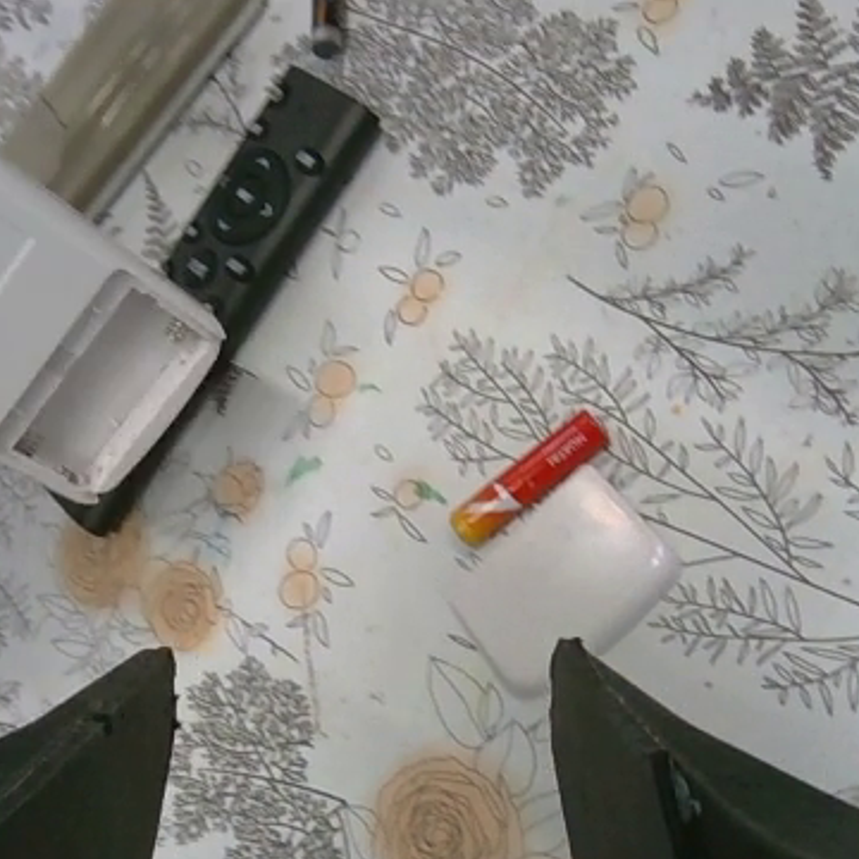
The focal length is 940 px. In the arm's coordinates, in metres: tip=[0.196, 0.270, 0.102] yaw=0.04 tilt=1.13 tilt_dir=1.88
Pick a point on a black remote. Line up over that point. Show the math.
Black remote: at (304, 149)
Where the gripper would land: (550, 693)
Offset right in the picture ≈ -0.060 m
Offset up in the picture ≈ 0.154 m
Picture right, in the arm's axes = (cos(yaw), sin(yaw)) = (cos(0.04), sin(0.04)) = (0.999, 0.040)
Picture up, in the arm's axes = (-sin(yaw), cos(yaw)) = (-0.040, 0.999)
Move = offset right · picture right + offset up · picture up = -0.060 · (0.999, 0.040) + 0.154 · (-0.040, 0.999) = (-0.066, 0.151) m
Target = tip + move = (0.196, 0.270) + (-0.066, 0.151) = (0.130, 0.421) m
Distance to move = √((-0.066)² + 0.151²) = 0.165 m
Lined up to begin with (within 0.02 m)? 0.165 ≥ 0.02, so no
